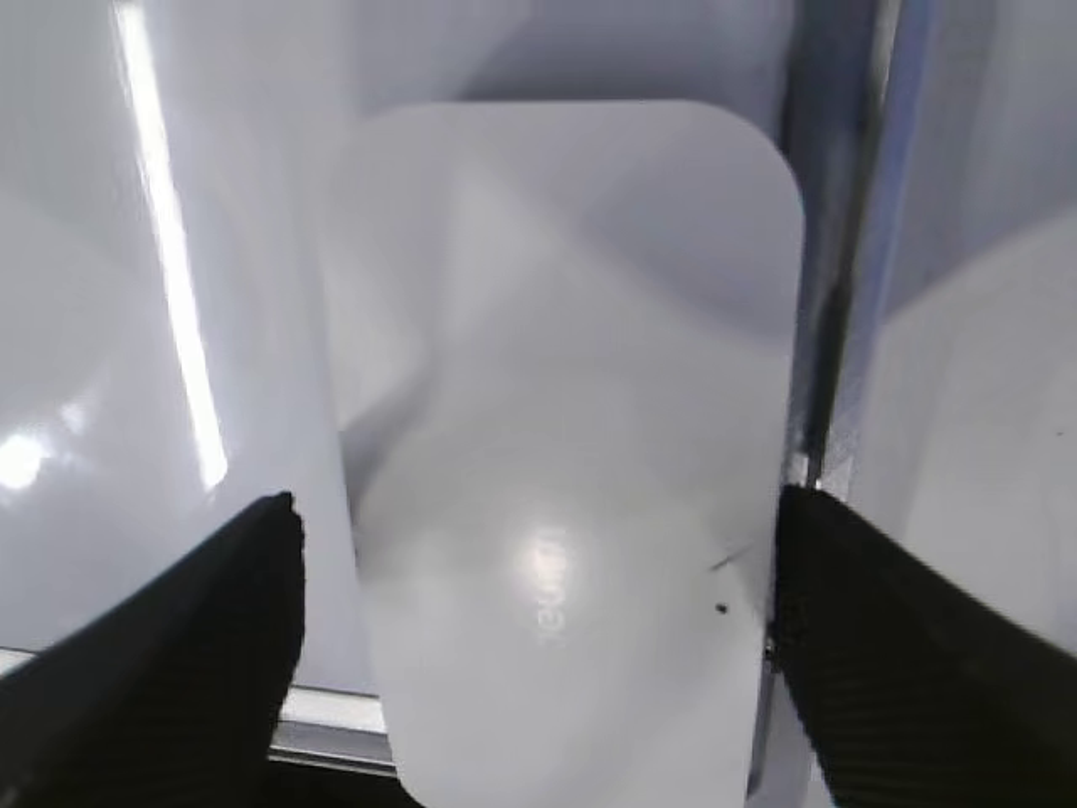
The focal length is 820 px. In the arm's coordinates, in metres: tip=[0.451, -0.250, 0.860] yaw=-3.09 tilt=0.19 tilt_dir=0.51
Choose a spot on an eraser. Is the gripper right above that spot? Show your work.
Eraser: at (572, 389)
Where the gripper would land: (534, 546)
Error right in the picture ≈ 0.005 m
Error up in the picture ≈ 0.027 m
Picture right, in the arm's axes = (cos(yaw), sin(yaw)) = (cos(-3.09), sin(-3.09)) = (-0.999, -0.052)
Picture up, in the arm's axes = (-sin(yaw), cos(yaw)) = (0.052, -0.999)
Move = error right · picture right + error up · picture up = 0.005 · (-0.999, -0.052) + 0.027 · (0.052, -0.999) = (-0.004, -0.027) m
Goal = tip + move = (0.451, -0.250) + (-0.004, -0.027) = (0.447, -0.277) m
Length of the move = √((-0.004)² + (-0.027)²) = 0.027 m
Lined up (within 0.02 m)? 0.027 ≥ 0.02, so no
